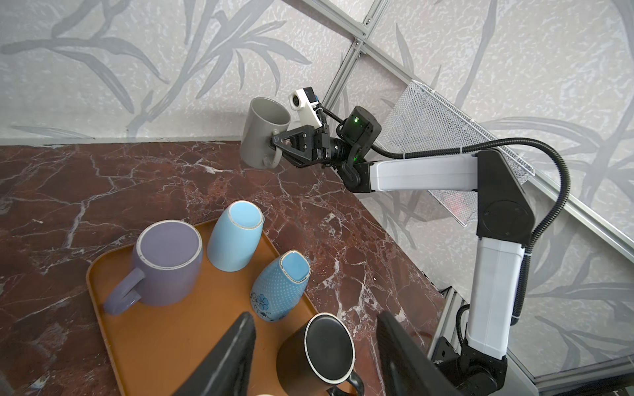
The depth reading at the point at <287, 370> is 31.2 cm.
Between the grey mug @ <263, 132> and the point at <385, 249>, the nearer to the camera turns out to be the grey mug @ <263, 132>.
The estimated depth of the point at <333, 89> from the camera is 83.6 cm.
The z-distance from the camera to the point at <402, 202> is 77.2 cm.
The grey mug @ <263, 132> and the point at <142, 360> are 35.9 cm apart.
